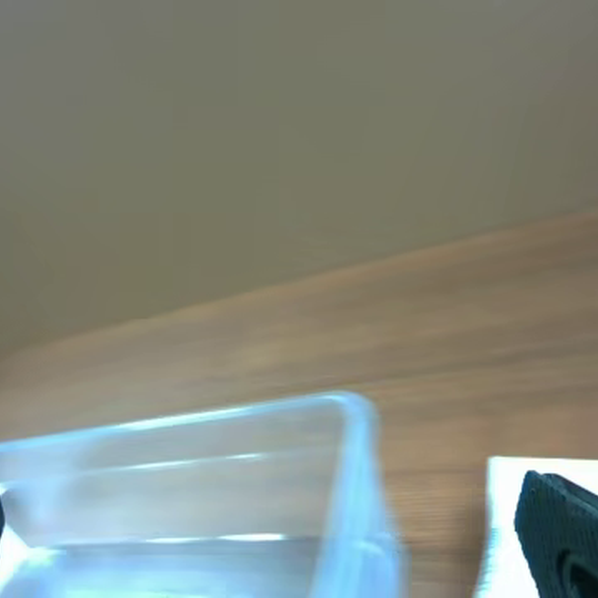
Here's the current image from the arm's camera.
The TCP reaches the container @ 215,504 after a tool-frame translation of 2 inches left, 8 inches down and 8 inches forward.
